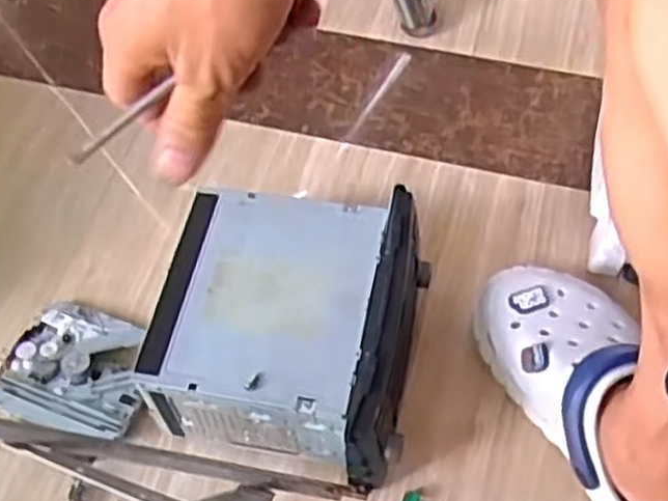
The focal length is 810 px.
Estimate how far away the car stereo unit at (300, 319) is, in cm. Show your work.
Edges: (355, 205), (357, 491)
Actual size: about 22.3 cm
Apparent size = sqrt((357 - 355)^2 + (491 - 205)^2) = 286 px
Distance from the camera = focal length * actual size / apparent size = 810 * 22.3 / 286 = 63.2 cm
